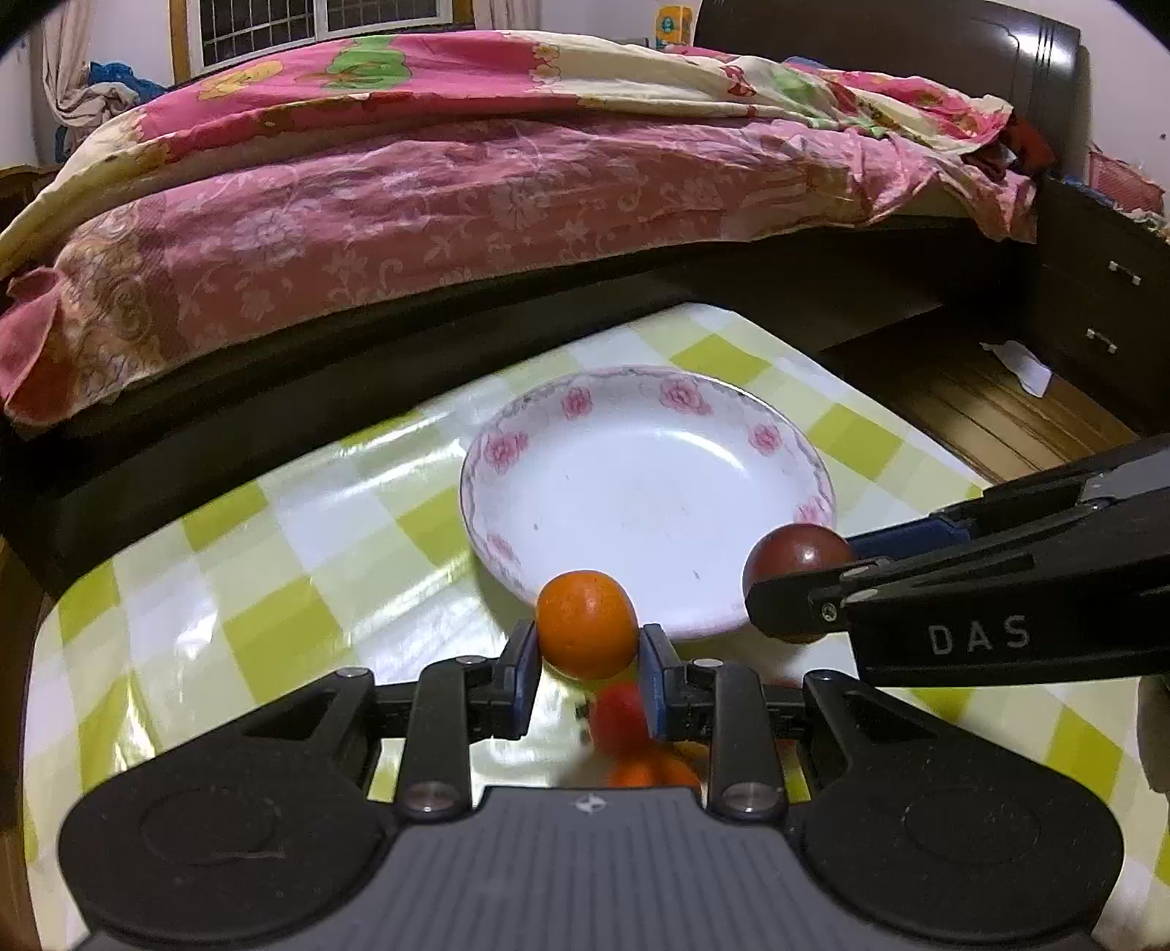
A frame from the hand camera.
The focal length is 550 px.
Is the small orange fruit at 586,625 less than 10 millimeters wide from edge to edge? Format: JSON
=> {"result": false}
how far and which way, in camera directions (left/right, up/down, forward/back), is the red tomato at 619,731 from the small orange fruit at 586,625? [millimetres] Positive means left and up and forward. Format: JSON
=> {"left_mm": -12, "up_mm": -49, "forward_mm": 42}
